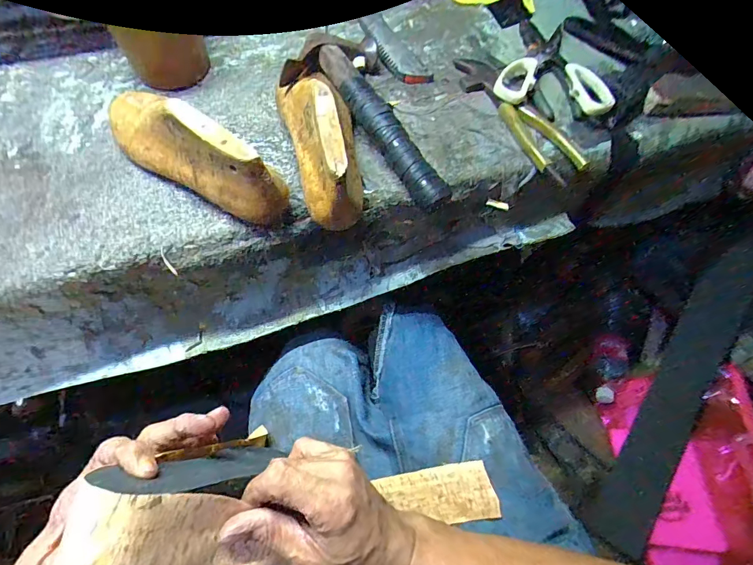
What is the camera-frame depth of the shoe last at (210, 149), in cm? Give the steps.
Edges: (108, 107), (290, 204)
Physical size parallel to the image plane ≈ 19.3 cm
Size in the image = √((290 - 108)² + (204 - 107)²) = 206 px
Focal length ≈ 410 px
Distance = focal length × physical size / size in the image = 410 × 19.3 / 206 = 38.4 cm
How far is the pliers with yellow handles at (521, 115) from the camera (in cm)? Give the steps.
Edges: (453, 60), (565, 182)
Physical size parallel to the image plane ≈ 19.1 cm
Size in the image = √((565 - 453)² + (182 - 60)²) = 166 px
Distance = focal length × physical size / size in the image = 410 × 19.1 / 166 = 47.2 cm
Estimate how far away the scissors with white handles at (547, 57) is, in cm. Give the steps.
Edges: (553, 32), (609, 111)
Physical size parallel to the image plane ≈ 11.7 cm
Size in the image = √((609 - 553)² + (111 - 32)²) = 97 px
Distance = focal length × physical size / size in the image = 410 × 11.7 / 97 = 49.5 cm
